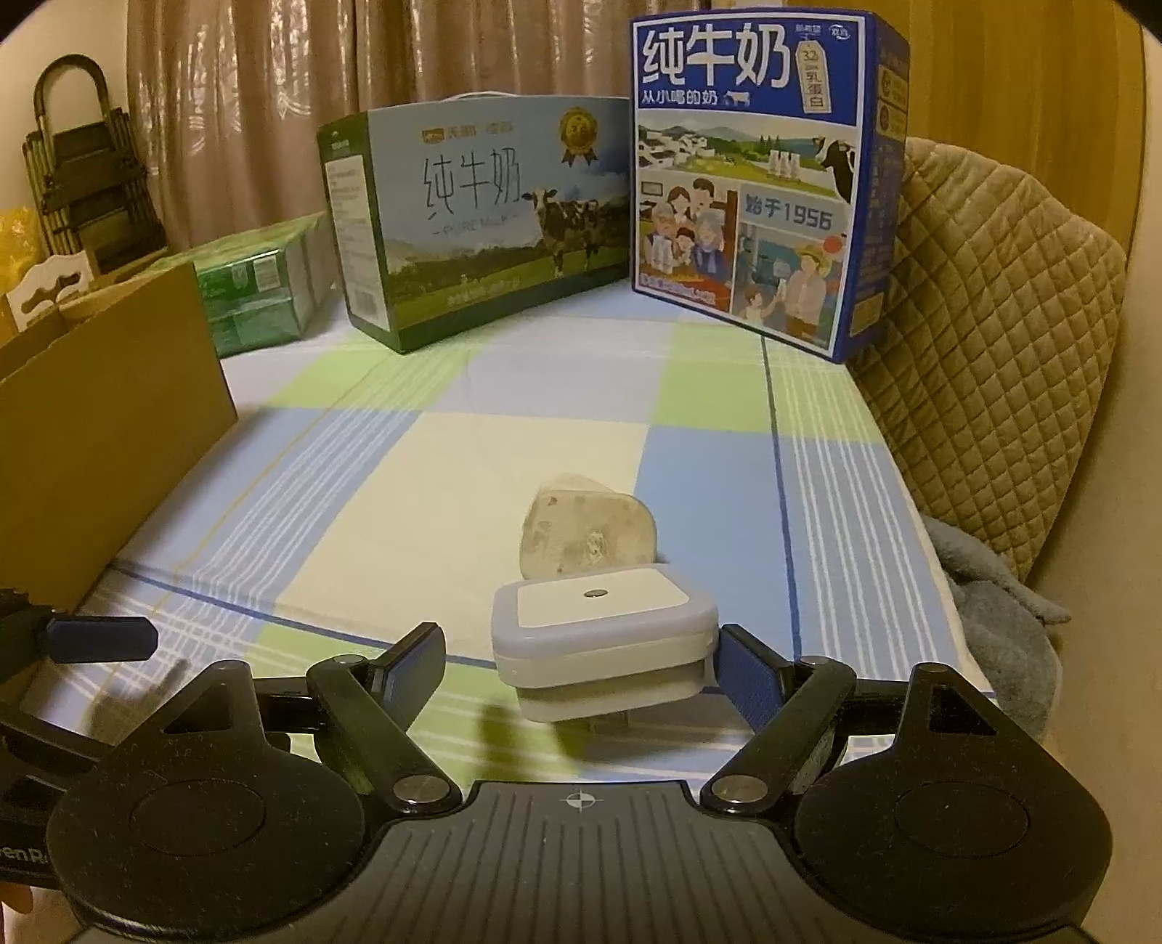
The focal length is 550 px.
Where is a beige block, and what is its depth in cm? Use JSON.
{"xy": [588, 537], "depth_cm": 19.7}
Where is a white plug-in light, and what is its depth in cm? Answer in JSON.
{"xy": [598, 636], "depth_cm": 12.1}
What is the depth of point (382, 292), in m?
0.386
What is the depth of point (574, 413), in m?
0.332
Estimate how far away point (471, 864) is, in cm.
4.5
